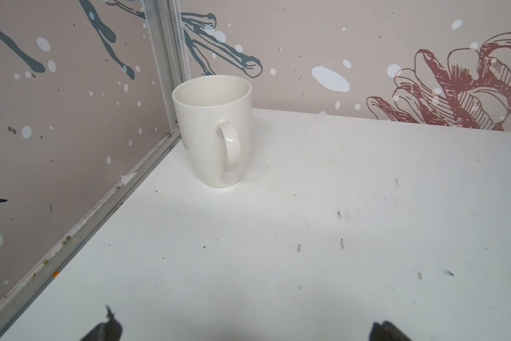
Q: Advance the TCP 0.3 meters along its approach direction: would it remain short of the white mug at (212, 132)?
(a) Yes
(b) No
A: (b) No
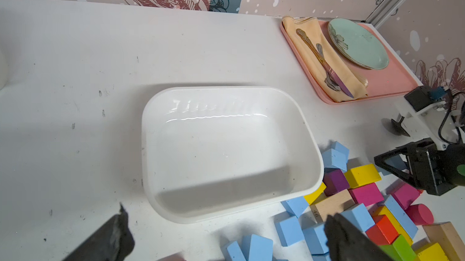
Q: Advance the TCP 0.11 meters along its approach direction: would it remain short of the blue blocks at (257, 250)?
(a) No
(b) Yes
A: (a) No
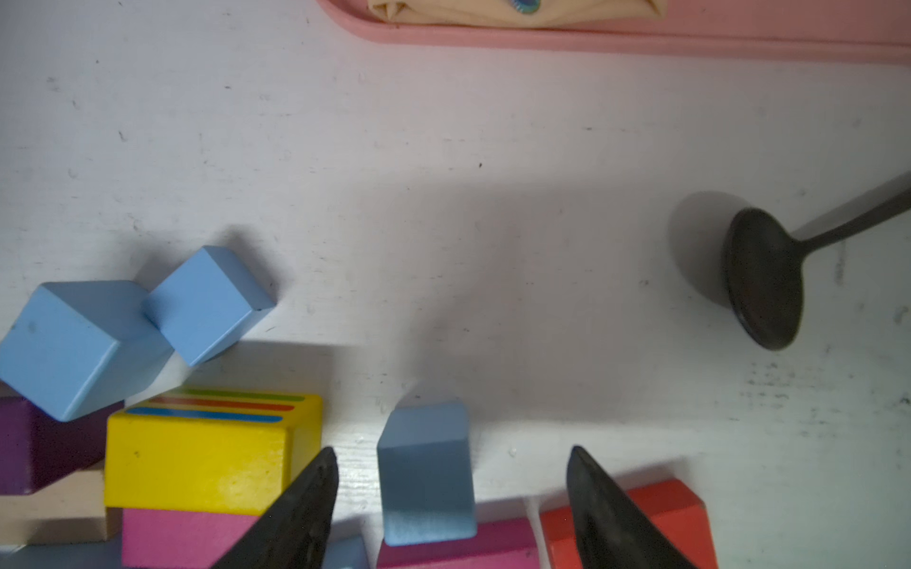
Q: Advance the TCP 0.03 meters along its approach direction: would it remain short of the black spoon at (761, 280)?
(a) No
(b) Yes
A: (b) Yes
